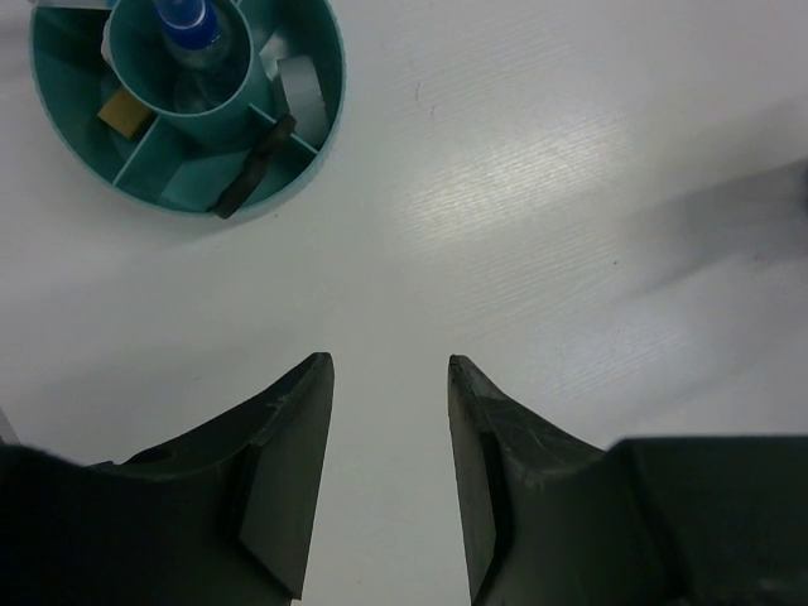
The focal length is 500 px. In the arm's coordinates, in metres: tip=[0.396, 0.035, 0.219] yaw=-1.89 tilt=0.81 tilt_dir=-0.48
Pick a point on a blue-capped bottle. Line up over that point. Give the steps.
Blue-capped bottle: pixel (197, 30)
Where the gripper would land: (353, 306)
Gap right in the picture: about -0.071 m
Gap up in the picture: about 0.130 m
Picture right, in the arm's axes = (cos(yaw), sin(yaw)) = (cos(-1.89), sin(-1.89)) = (-0.314, -0.949)
Picture up, in the arm's axes = (-sin(yaw), cos(yaw)) = (0.949, -0.314)
Move = gap right * picture right + gap up * picture up = -0.071 * (-0.314, -0.949) + 0.130 * (0.949, -0.314) = (0.146, 0.027) m
New position = tip + move = (0.396, 0.035) + (0.146, 0.027) = (0.542, 0.062) m
Length of the move = sqrt(0.146^2 + 0.027^2) = 0.148 m
Lined up to begin with (within 0.02 m)? 0.148 >= 0.02, so no
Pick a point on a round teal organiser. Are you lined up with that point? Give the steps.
Round teal organiser: pixel (186, 158)
Where the gripper would land: (353, 306)
Gap right in the picture: about -0.105 m
Gap up in the picture: about 0.097 m
Picture right, in the arm's axes = (cos(yaw), sin(yaw)) = (cos(-1.89), sin(-1.89)) = (-0.314, -0.949)
Picture up, in the arm's axes = (-sin(yaw), cos(yaw)) = (0.949, -0.314)
Move = gap right * picture right + gap up * picture up = -0.105 * (-0.314, -0.949) + 0.097 * (0.949, -0.314) = (0.125, 0.069) m
New position = tip + move = (0.396, 0.035) + (0.125, 0.069) = (0.521, 0.104) m
Length of the move = sqrt(0.125^2 + 0.069^2) = 0.143 m
Lined up (within 0.02 m)? 0.143 >= 0.02, so no
